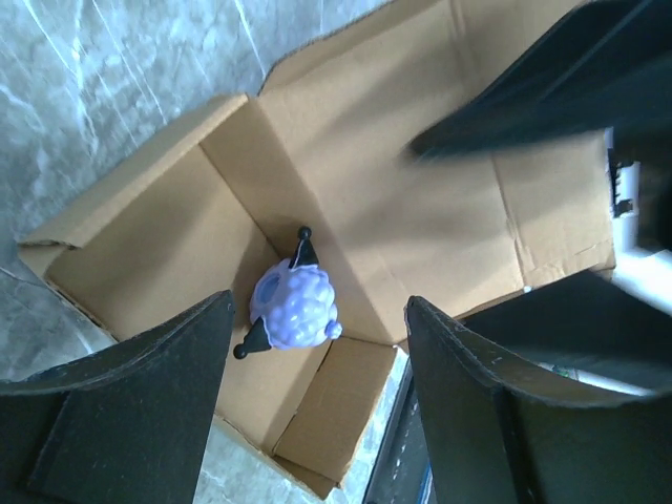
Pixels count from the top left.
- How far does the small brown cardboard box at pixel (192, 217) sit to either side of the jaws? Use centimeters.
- Left by 6.6 cm.
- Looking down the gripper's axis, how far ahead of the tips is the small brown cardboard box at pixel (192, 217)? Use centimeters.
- 6.3 cm.
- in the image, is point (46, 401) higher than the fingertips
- No.
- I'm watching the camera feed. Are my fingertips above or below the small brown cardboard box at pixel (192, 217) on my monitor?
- Below.
